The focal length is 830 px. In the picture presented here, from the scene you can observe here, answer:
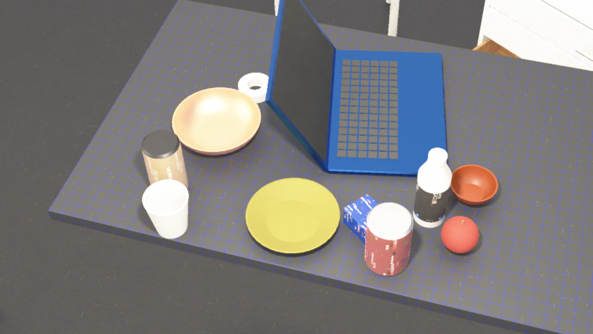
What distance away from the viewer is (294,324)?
7.523 ft

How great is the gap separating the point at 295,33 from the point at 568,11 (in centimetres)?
99.9

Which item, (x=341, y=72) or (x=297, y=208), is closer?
(x=297, y=208)

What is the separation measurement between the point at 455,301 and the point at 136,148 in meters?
0.66

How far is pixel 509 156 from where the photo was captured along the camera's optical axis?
154.3cm

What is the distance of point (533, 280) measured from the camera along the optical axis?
4.489ft

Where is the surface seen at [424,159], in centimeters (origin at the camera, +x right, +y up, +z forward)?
(23.5, 1.4, 152.9)

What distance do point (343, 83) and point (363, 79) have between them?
0.133 feet

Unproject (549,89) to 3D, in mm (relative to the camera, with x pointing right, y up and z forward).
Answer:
(501, 153, 1653)

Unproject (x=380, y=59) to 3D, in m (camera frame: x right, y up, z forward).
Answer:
(0.171, 0.220, 1.707)

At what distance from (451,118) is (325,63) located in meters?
0.27

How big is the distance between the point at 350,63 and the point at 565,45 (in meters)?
0.87

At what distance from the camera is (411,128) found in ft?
5.18

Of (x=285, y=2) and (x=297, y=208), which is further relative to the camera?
(x=285, y=2)

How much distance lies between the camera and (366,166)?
1521 mm

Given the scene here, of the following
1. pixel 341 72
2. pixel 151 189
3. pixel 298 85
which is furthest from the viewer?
pixel 341 72

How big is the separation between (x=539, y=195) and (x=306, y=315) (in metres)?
0.99

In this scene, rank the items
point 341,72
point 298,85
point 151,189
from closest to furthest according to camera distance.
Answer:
point 151,189 < point 298,85 < point 341,72

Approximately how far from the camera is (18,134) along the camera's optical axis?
278.6 centimetres

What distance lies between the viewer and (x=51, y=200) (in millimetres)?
2600

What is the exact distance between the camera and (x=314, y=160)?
1.55m

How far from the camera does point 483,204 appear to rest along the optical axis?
147.3 cm
